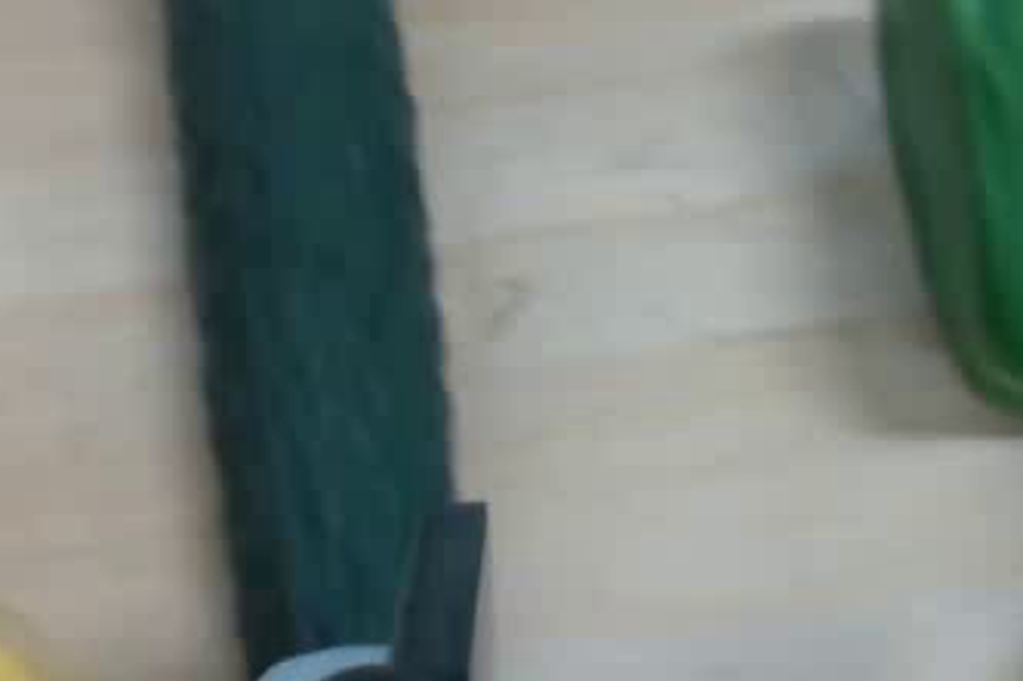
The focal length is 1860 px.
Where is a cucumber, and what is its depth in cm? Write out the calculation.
Location: (288, 72)
Edge pixels: (180, 145), (413, 116)
Apparent size = √((413 - 180)² + (145 - 116)²) = 235 px
Actual size ≈ 3.5 cm
Depth = focal length · actual size / apparent size = 1860 · 3.5 / 235 = 27.7 cm
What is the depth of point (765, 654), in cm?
27.9
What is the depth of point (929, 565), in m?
0.284
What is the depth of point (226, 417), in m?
0.273
